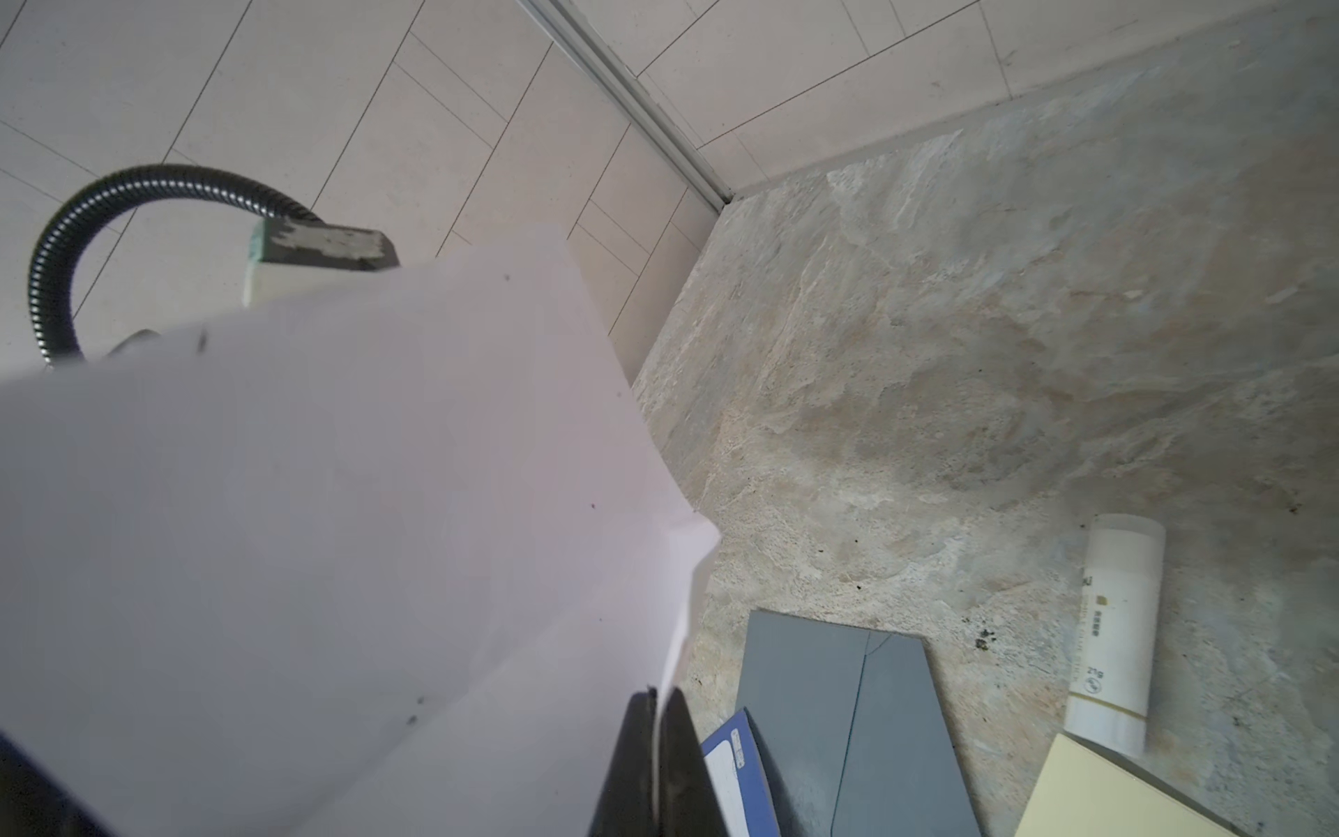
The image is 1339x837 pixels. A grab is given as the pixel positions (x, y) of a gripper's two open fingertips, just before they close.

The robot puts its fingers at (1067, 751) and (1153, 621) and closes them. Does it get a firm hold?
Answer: No

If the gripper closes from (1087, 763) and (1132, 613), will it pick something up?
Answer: No

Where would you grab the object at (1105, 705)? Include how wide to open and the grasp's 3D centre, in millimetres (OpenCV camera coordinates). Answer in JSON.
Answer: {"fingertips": [[1055, 617], [1191, 651]], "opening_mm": 46, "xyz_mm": [224, 80, 222]}

